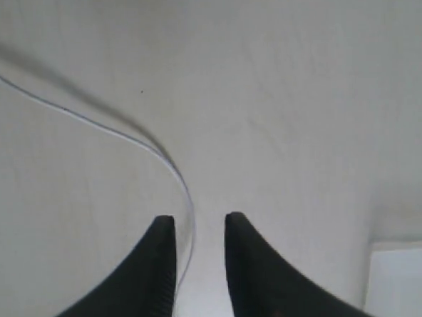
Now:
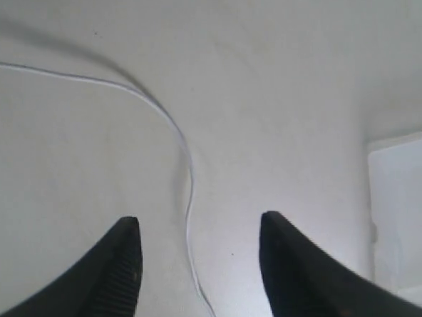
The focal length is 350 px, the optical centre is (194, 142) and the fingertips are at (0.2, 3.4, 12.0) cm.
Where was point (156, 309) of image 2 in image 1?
out of view
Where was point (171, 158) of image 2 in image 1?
[179, 221]
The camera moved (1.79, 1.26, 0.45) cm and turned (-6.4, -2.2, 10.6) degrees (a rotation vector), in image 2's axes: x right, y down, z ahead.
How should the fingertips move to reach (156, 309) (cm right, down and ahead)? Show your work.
Same point in image 1: out of view, so can't triangulate
Estimated depth ≈ 22.3 cm
Right of the camera = (x - centre x) × depth / focal length = (156 - 194) × 22.3 / 350 = -2.4 cm
Down from the camera = (y - centre y) × depth / focal length = (309 - 142) × 22.3 / 350 = 10.6 cm
From the fingertips = (right, down, depth) - fingertips = (-2.4, 10.6, 22.3) - (0.2, 3.4, 12.0) = (-2.6, 7.2, 10.3) cm
Is that point where the fingertips would close? no
